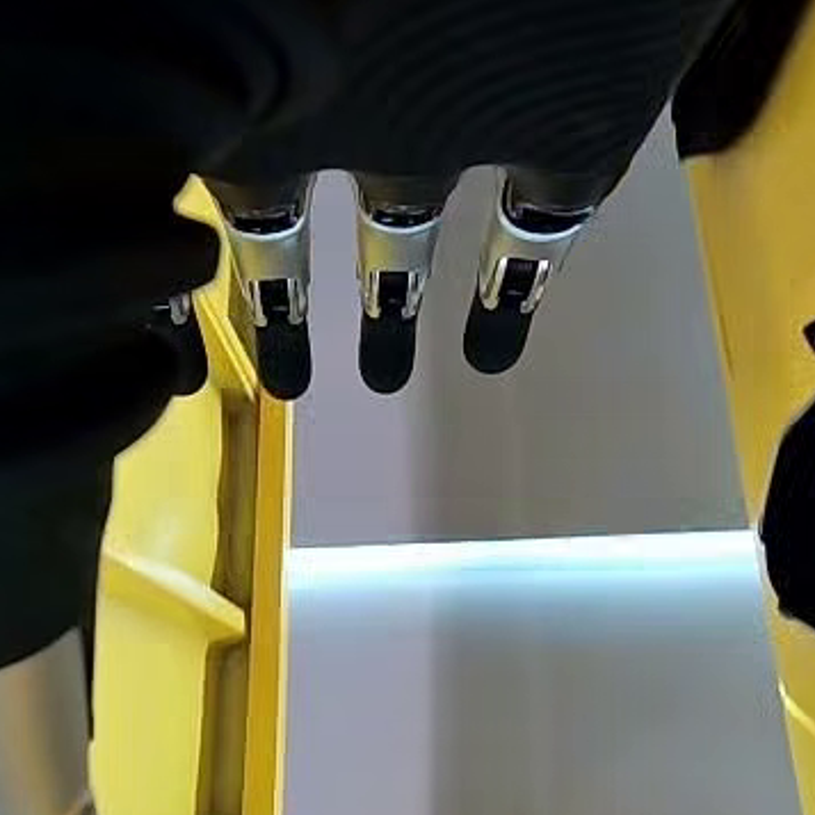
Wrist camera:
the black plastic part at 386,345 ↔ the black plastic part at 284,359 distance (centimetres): 3
